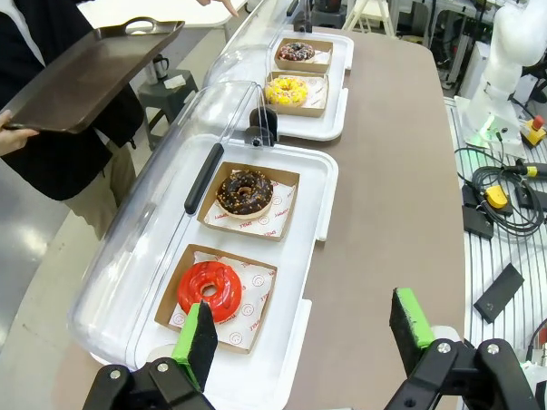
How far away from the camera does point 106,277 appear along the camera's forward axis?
33.1 cm

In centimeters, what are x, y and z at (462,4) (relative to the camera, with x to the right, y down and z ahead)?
(115.8, -122.5, 150.5)

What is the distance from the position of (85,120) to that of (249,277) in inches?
13.66

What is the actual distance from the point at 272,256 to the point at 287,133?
25.4 cm

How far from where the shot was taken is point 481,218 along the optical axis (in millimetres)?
679

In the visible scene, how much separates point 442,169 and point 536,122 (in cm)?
56.4

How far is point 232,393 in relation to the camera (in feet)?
1.241

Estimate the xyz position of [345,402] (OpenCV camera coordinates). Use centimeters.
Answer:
(9.6, 26.4, 37.8)

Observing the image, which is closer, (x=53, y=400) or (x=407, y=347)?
(x=407, y=347)

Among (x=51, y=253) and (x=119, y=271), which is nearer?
(x=119, y=271)

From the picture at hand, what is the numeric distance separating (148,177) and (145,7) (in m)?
1.332

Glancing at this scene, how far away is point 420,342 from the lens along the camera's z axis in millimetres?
89

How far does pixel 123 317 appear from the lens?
1.025 feet

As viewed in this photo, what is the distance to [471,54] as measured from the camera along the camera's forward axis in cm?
179.9

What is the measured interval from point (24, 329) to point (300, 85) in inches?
66.42

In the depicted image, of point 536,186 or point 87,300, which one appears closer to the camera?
point 87,300

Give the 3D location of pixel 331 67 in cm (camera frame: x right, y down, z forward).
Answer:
(15.0, -35.6, 79.1)

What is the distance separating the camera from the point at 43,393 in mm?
1066

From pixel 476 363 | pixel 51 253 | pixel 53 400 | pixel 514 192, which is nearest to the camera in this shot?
pixel 476 363

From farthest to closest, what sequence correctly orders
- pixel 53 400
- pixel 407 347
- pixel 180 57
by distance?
pixel 180 57
pixel 53 400
pixel 407 347

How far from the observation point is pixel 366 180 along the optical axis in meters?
0.590

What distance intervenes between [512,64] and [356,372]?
2.751 ft

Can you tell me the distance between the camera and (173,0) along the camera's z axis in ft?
4.203
